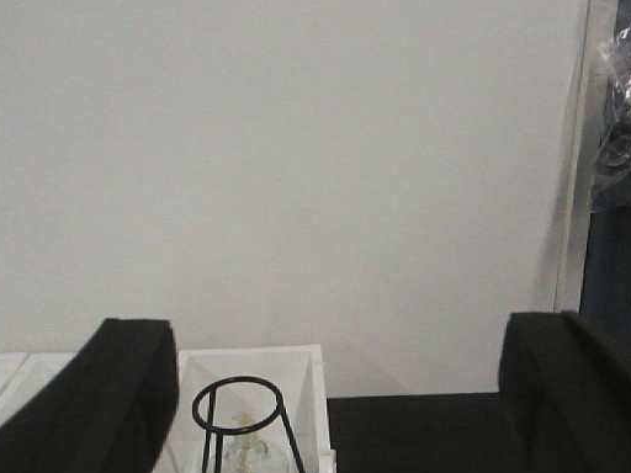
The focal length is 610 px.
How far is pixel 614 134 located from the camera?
0.60 meters

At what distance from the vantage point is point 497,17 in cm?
63.1

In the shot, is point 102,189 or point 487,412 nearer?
point 102,189

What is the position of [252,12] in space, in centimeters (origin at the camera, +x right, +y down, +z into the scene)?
(-6.5, -23.1, 62.5)

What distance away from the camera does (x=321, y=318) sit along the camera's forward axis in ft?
2.45

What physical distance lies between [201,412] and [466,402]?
341 mm

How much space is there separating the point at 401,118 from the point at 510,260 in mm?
218

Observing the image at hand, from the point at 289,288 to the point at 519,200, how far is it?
0.944 feet

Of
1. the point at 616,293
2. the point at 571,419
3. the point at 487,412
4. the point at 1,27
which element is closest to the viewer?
the point at 571,419

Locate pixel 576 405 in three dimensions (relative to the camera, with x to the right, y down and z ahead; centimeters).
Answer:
(3.7, 2.4, 8.7)

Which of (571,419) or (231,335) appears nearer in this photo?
(571,419)

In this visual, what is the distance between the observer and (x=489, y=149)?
679mm

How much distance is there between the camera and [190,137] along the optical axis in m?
0.67

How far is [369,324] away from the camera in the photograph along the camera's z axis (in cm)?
75.2

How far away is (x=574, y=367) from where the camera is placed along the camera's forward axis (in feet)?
0.31

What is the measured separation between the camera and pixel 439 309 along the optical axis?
746 millimetres

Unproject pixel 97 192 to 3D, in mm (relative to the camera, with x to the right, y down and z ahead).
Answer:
(-239, -49, 688)

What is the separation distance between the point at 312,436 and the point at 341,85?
35.5 cm

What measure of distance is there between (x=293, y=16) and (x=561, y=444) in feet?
1.98

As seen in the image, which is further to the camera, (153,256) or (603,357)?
(153,256)

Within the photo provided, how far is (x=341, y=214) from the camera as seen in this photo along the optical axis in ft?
2.30

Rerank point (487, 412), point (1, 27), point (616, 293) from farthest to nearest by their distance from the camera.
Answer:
point (487, 412) → point (616, 293) → point (1, 27)

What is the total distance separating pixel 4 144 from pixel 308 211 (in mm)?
332
